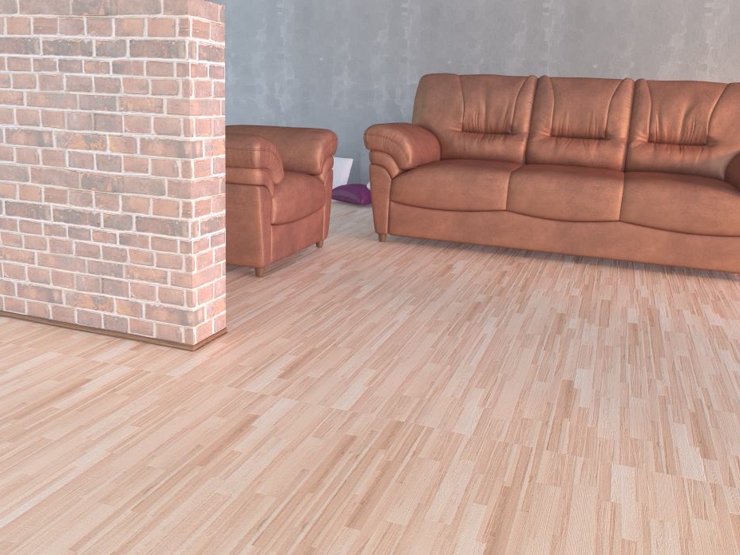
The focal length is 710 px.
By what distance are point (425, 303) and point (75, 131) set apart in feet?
4.73

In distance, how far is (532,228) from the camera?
12.1ft

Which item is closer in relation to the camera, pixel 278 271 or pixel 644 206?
pixel 278 271

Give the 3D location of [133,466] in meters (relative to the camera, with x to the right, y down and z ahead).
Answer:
(-0.52, 0.41, 1.54)

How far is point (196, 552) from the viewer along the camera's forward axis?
1274mm

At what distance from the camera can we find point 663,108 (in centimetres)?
402

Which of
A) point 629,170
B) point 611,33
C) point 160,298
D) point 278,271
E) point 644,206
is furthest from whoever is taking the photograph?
point 611,33

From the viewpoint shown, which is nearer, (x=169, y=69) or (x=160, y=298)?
(x=169, y=69)

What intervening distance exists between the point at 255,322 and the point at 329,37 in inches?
146

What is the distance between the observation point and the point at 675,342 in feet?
8.35

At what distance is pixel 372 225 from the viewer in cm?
450

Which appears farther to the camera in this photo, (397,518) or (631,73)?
(631,73)

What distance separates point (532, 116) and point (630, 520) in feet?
10.5

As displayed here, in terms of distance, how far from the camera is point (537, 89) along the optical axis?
4296mm

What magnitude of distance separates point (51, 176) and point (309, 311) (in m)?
1.01

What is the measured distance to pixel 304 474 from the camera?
5.08 feet

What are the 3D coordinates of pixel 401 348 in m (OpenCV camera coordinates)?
(0.11, 0.23, 2.35)

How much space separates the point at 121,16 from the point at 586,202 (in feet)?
7.84

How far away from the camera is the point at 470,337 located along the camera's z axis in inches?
98.0

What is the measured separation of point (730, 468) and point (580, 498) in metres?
0.43

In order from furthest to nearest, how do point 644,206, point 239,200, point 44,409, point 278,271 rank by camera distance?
point 644,206
point 278,271
point 239,200
point 44,409

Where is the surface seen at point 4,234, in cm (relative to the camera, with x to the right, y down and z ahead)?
(-125, -15, 239)

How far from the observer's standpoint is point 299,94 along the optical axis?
5.80m
